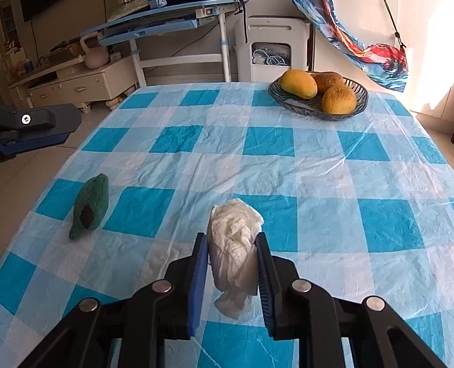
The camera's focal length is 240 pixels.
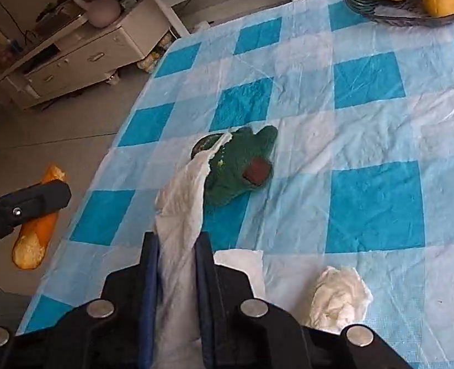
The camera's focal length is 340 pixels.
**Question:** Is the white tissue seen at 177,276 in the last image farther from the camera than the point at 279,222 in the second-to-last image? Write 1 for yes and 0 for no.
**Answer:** 0

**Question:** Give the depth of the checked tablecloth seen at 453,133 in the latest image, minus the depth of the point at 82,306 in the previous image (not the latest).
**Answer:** 110 millimeters.

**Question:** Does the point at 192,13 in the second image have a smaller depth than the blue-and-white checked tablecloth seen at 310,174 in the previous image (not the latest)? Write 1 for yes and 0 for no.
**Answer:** 0

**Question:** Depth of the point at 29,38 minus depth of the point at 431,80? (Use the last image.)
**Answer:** Approximately 1954 millimeters.

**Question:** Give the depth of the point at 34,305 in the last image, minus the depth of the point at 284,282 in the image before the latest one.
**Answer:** 163 millimeters.

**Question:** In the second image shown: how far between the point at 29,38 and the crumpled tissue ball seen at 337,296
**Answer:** Approximately 2824 millimeters.

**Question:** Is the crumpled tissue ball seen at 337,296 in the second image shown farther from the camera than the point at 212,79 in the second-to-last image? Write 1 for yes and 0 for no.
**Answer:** 0

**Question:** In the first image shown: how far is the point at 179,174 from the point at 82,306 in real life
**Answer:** Approximately 181 millimeters.

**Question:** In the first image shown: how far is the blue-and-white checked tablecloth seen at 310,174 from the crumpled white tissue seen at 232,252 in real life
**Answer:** Approximately 141 millimeters.

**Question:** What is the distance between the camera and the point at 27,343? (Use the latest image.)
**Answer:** Approximately 66 millimeters.

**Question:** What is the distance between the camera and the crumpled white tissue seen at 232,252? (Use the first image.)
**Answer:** Approximately 110 millimeters.

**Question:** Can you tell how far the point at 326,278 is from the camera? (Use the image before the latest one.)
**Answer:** Approximately 145 millimeters.

